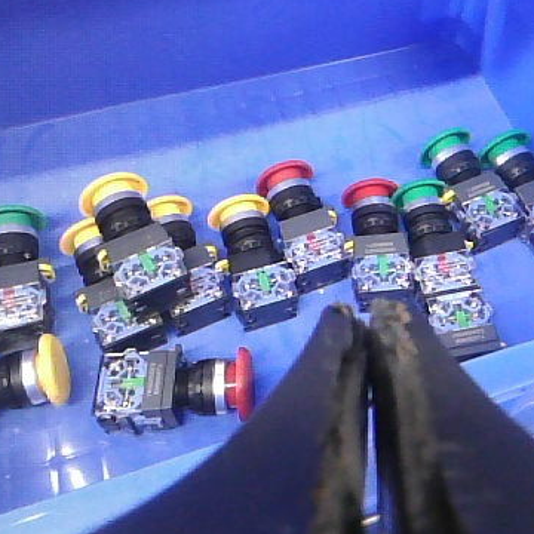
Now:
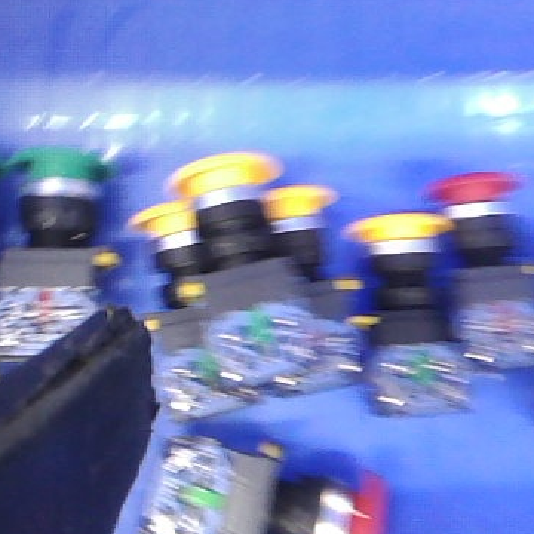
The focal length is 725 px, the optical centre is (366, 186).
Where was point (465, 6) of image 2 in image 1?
[263, 84]
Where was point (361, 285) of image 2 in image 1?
[217, 248]
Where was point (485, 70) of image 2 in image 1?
[283, 117]
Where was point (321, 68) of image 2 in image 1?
[174, 139]
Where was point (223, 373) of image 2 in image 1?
[127, 293]
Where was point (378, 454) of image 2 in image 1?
[253, 352]
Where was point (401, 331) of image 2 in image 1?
[246, 263]
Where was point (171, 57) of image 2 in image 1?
[71, 154]
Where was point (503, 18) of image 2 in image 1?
[289, 85]
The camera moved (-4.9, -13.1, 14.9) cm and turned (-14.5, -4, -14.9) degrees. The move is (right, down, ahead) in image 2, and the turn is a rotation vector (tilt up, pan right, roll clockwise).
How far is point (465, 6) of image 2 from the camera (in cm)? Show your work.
In image 1: (263, 84)
Lens distortion: small
With the camera's turn undone = (263, 84) rotated by (14.5, 4, 14.9) degrees = (365, -130)
Disparity in y = -130 - 6 = -136 px
Pixels from centre = -130 - 186 = -316 px
Depth = (focal length * move down - pixels from centre * move ahead) / disparity = (725 * (-13.1) - (-316) * 14.9) / (-136) = (-9497.5 - (-4708.4)) / (-136) = -4789.1 / (-136) = 35.2 cm
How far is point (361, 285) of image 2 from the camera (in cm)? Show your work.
In image 1: (217, 248)
Lens distortion: small
With the camera's turn undone = (217, 248) rotated by (14.5, 4, 14.9) degrees = (280, 31)
Disparity in y = 31 - 285 = -254 px
Pixels from centre = 31 - 186 = -155 px
Depth = (focal length * move down - pixels from centre * move ahead) / disparity = (725 * (-13.1) - (-155) * 14.9) / (-254) = (-9497.5 - (-2309.5)) / (-254) = -7188 / (-254) = 28.3 cm
